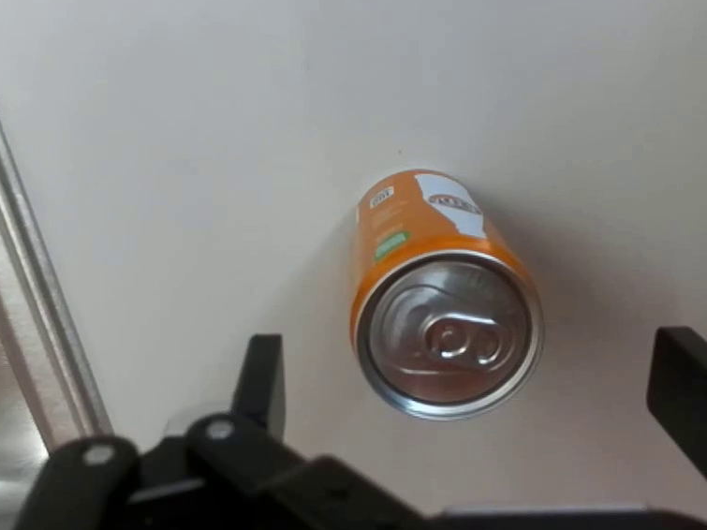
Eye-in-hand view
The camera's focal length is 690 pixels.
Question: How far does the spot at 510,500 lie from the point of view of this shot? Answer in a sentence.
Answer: From the lens, the spot at 510,500 is about 0.335 meters away.

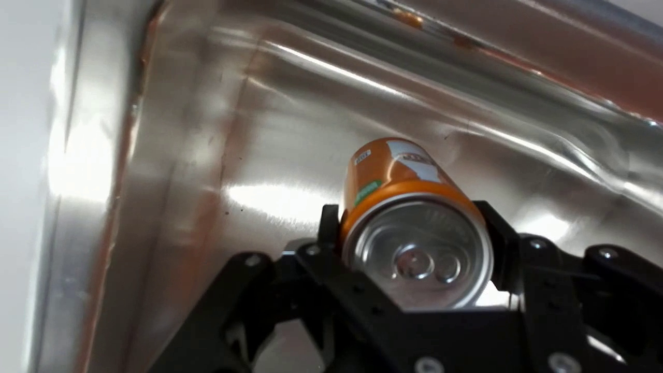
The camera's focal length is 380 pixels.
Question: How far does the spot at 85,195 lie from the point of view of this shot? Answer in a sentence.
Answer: From the lens, the spot at 85,195 is about 0.175 meters away.

